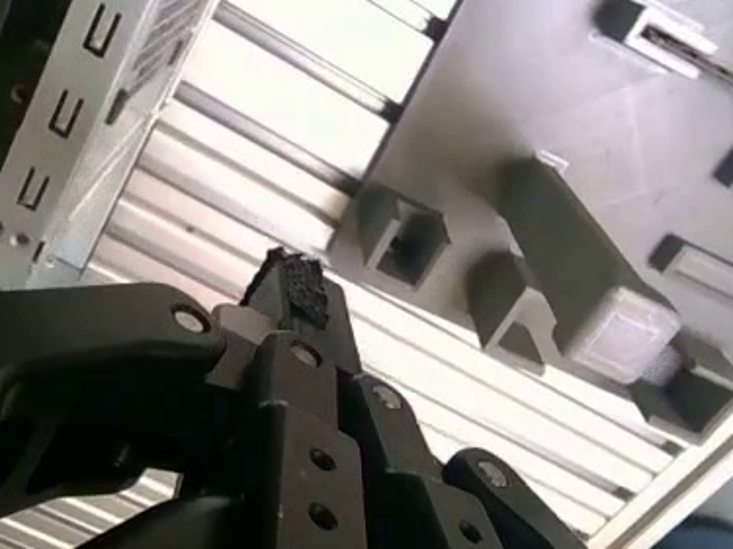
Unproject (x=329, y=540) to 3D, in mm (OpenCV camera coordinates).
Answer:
(-4, 27, 77)

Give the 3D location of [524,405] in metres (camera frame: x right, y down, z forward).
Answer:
(0.086, 0.073, 0.435)

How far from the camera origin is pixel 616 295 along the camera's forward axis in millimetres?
242

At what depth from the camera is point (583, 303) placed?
254mm

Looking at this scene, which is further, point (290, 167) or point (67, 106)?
point (290, 167)

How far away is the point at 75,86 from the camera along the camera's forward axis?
0.18 meters

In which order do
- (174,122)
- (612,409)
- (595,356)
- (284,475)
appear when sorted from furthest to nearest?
(612,409) > (174,122) > (595,356) > (284,475)

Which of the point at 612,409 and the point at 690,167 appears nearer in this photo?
the point at 690,167

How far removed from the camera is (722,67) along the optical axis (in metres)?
0.35

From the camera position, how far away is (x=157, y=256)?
0.38 metres

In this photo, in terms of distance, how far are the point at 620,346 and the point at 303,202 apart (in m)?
0.18

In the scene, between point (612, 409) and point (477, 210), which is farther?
point (612, 409)

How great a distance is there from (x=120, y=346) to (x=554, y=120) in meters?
0.30

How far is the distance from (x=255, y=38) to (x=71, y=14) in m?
0.18

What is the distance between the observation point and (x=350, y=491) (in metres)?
0.09

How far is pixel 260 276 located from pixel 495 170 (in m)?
0.23

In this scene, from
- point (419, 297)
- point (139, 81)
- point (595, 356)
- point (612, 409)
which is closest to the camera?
point (139, 81)

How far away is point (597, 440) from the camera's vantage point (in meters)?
0.45

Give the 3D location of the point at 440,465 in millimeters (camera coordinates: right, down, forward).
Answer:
(11, 28, 114)

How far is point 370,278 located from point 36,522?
0.848 feet

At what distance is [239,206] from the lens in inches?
14.73

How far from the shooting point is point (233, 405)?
10.7 centimetres

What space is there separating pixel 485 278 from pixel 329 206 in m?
0.09
